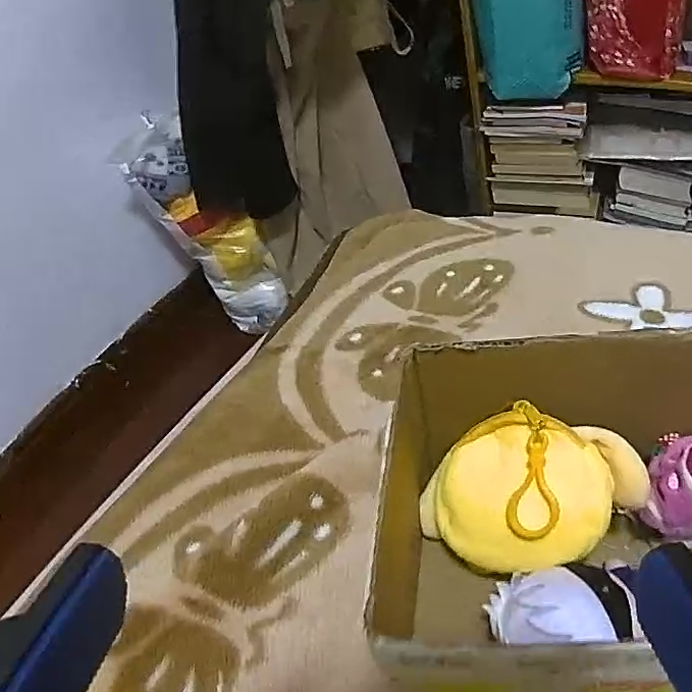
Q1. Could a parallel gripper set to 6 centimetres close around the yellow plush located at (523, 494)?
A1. nope

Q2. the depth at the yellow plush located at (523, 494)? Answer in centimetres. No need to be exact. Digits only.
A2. 27

